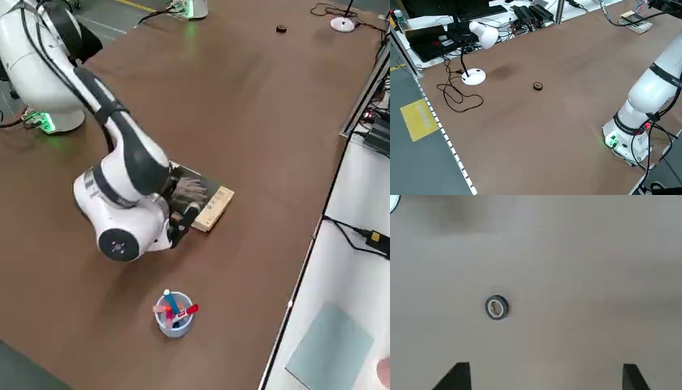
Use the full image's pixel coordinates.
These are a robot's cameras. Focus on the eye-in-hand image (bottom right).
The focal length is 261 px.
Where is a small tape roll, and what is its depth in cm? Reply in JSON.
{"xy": [495, 307], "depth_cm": 58.6}
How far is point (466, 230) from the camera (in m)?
0.577
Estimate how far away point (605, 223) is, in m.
0.561
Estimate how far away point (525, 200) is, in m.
0.561
